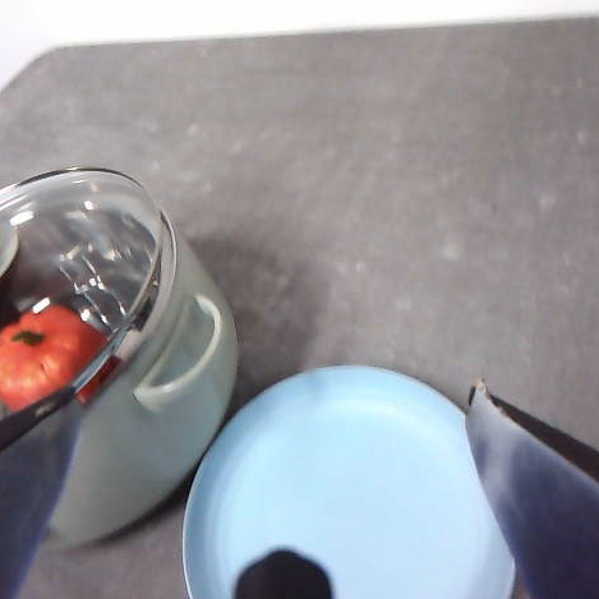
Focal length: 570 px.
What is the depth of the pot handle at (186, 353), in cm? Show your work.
Physical span ≈ 7.2 cm
Endpoints: (152, 410), (215, 306)
Span in the image = √((215 - 152)² + (410 - 306)²) = 122 px
Depth = focal length · physical span / span in the image = 570 · 7.2 / 122 = 33.6 cm
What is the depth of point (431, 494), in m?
0.360
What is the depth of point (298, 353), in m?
0.456
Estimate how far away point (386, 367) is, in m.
0.427
